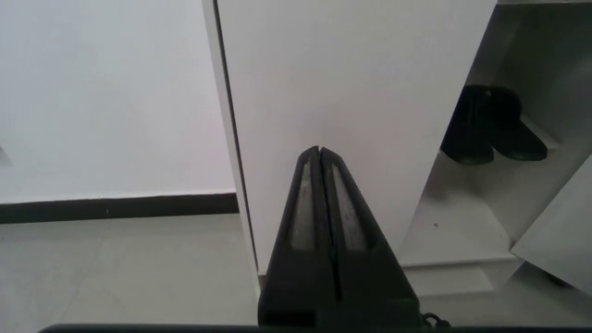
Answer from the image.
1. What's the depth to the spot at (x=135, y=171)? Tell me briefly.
I'd estimate 72.8 centimeters.
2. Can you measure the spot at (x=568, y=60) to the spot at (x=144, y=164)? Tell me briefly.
Estimated: 82.9 centimeters.
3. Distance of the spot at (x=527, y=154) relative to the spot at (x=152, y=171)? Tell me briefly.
roughly 74.5 centimeters
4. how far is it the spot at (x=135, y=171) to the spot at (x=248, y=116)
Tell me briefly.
Just about 53.2 centimeters.
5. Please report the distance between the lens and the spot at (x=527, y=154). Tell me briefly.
About 44.7 centimeters from the camera.
